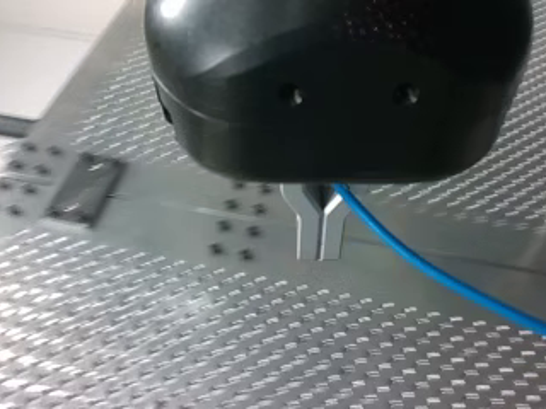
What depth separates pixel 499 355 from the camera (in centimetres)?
43.9

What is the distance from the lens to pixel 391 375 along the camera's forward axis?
42.6 centimetres

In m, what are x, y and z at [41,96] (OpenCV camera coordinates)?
(-0.751, -0.351, 1.717)

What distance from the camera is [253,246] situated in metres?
0.511

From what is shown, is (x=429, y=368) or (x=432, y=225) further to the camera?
(x=432, y=225)

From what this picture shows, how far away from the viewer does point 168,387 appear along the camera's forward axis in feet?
1.373

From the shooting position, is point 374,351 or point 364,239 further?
point 364,239

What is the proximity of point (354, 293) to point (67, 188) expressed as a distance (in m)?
0.316

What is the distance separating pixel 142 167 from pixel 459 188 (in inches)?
13.79

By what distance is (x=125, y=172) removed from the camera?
22.58 inches

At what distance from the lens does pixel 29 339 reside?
44.5 centimetres

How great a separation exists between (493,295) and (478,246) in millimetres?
57

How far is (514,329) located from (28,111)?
1621mm

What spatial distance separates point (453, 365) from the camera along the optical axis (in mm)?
432

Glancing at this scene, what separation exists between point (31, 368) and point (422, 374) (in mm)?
323

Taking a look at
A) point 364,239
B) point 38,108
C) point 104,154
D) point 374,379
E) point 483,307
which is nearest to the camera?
point 374,379

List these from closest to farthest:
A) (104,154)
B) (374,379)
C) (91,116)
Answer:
1. (374,379)
2. (104,154)
3. (91,116)

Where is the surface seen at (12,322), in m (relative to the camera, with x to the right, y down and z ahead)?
(-0.227, 0.104, 0.455)

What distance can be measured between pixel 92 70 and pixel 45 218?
25.0 centimetres

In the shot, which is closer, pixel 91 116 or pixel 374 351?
pixel 374 351

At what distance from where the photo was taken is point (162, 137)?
0.612 m

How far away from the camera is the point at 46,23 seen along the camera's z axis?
1.880 metres

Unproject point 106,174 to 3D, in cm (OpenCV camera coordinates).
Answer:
(-18.0, -3.2, 56.6)
